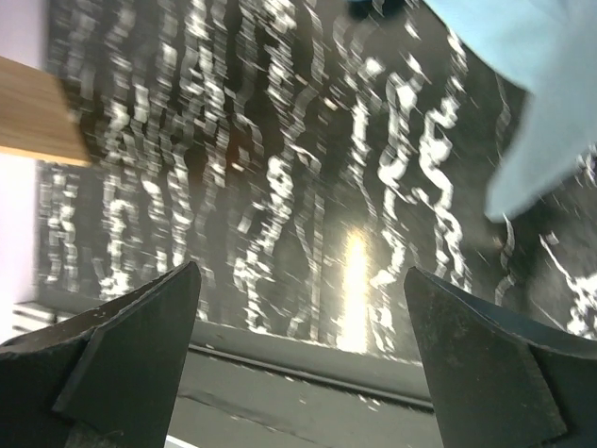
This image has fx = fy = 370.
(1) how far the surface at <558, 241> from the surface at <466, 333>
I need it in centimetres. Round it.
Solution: 26 centimetres
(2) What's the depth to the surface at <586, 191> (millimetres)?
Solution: 280 millimetres
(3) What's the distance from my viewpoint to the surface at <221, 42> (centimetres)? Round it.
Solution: 47 centimetres
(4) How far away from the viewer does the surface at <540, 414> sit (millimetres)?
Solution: 63 millimetres
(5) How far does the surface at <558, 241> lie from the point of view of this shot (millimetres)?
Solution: 288 millimetres
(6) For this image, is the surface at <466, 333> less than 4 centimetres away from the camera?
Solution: No
